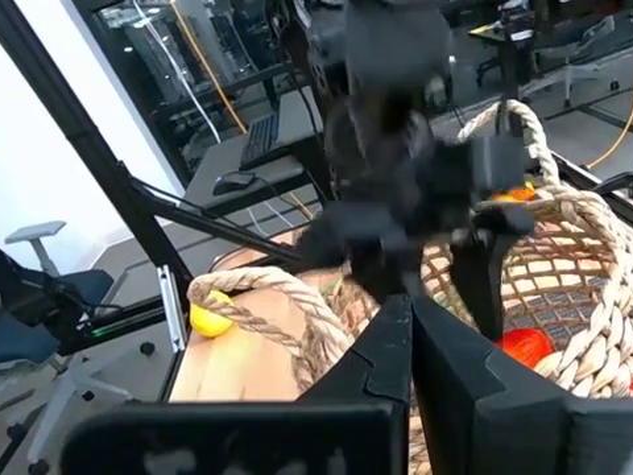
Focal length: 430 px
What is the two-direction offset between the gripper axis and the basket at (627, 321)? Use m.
0.119m to the right, then 0.062m down
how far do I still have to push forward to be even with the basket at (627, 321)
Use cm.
9.5cm
